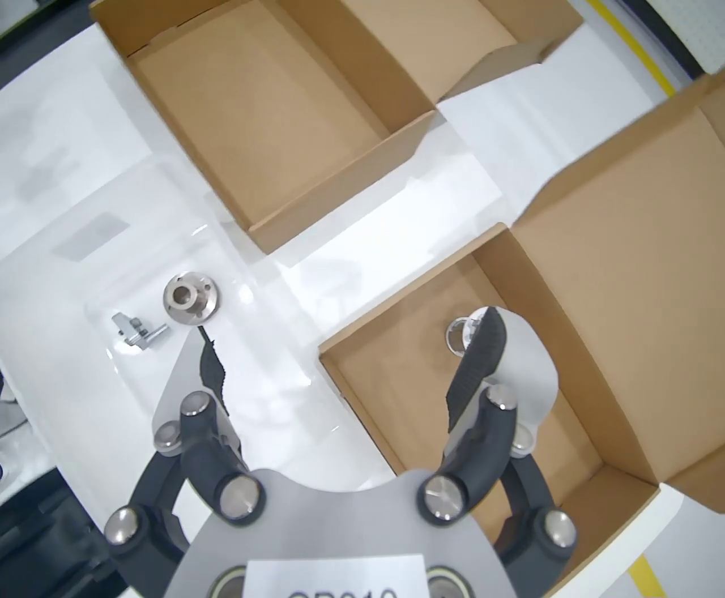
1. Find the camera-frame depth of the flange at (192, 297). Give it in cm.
26.7 centimetres
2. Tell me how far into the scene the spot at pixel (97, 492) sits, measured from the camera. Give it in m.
0.260 metres
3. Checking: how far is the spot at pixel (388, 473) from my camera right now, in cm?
29.1 centimetres
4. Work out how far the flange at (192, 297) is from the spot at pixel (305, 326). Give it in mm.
115 millimetres
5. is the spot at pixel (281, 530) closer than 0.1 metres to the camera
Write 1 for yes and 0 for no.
1
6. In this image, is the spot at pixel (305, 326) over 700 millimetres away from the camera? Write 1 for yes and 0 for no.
0
